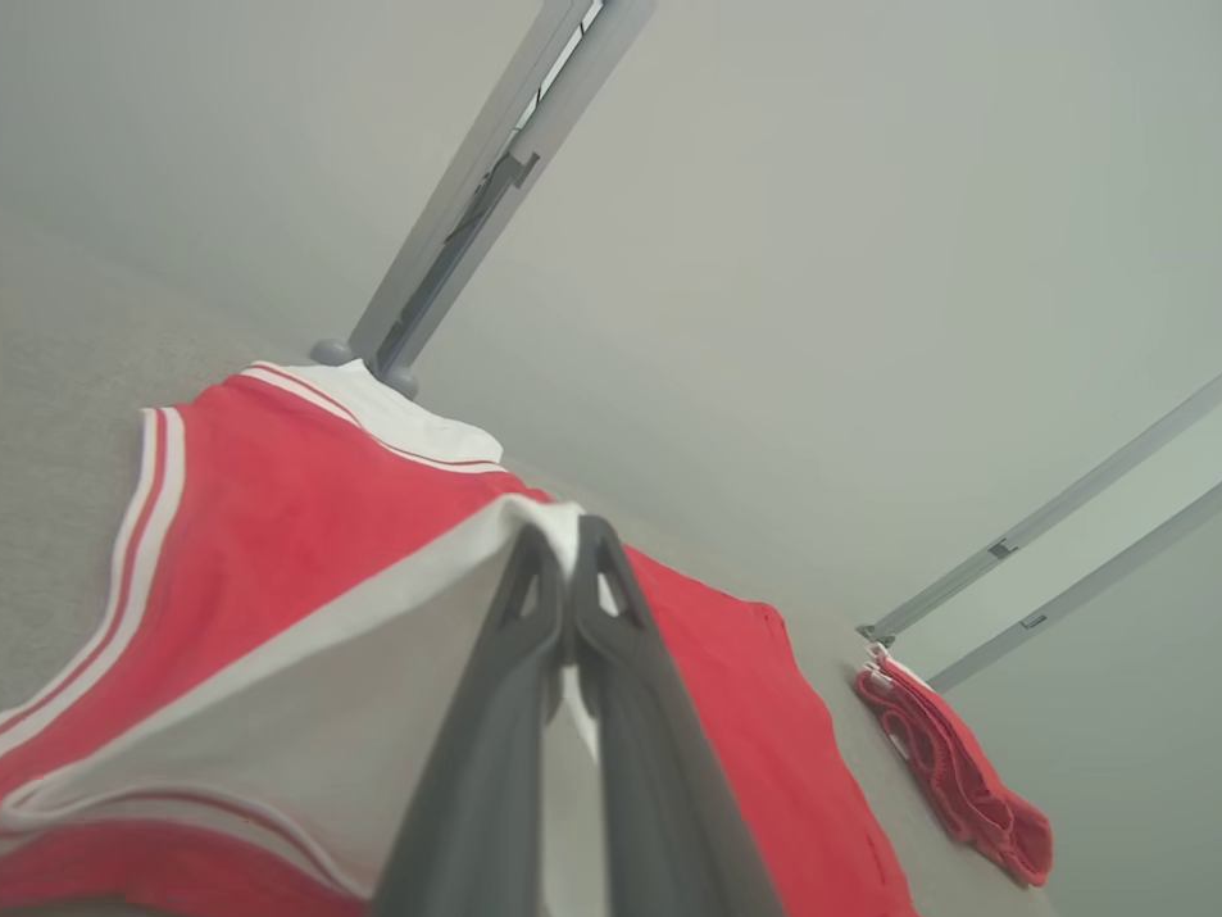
How wide is the red cloth near [990, 818], for grasping purposes (inches)? Answer in a sentence.
Answer:
The width of the red cloth near [990, 818] is 1.9in.
For the red cloth near [990, 818] and the garment near [192, 780], whose distance to the camera is larger? Answer in a sentence.
Answer:
Of the two, the red cloth near [990, 818] and the garment near [192, 780], the farther is the red cloth.
